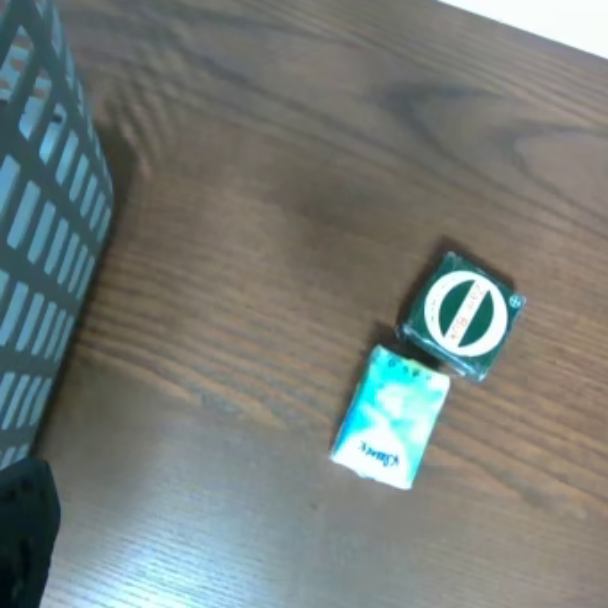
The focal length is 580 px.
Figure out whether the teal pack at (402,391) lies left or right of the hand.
right
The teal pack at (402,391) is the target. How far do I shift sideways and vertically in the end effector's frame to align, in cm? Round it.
right 4, then down 14
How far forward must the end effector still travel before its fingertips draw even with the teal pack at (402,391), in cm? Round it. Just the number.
22
